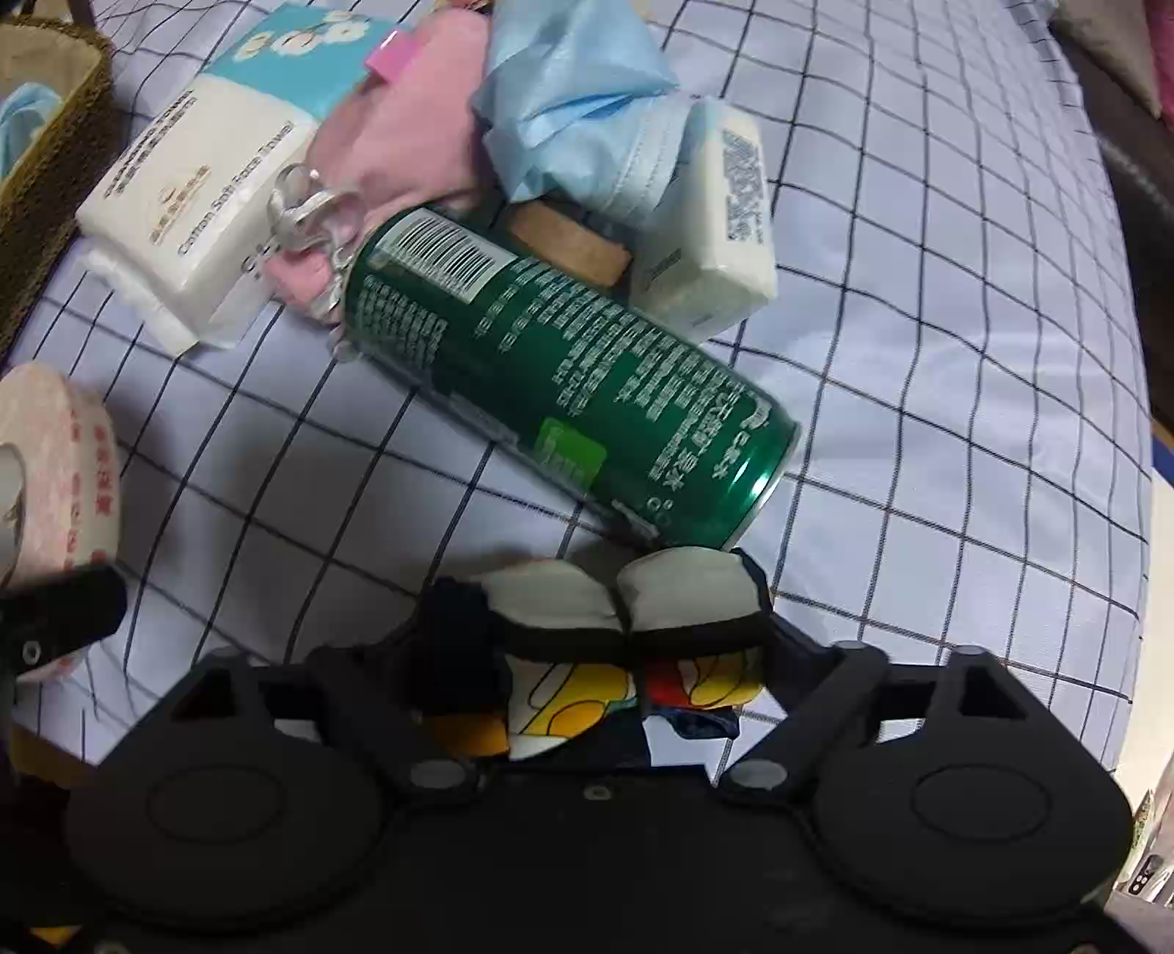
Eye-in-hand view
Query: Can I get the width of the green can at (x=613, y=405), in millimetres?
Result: Around 47 mm, I'd say.
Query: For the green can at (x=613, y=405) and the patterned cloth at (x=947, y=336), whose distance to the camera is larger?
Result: It would be the patterned cloth.
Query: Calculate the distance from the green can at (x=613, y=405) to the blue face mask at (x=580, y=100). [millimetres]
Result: I'd say 86 mm.
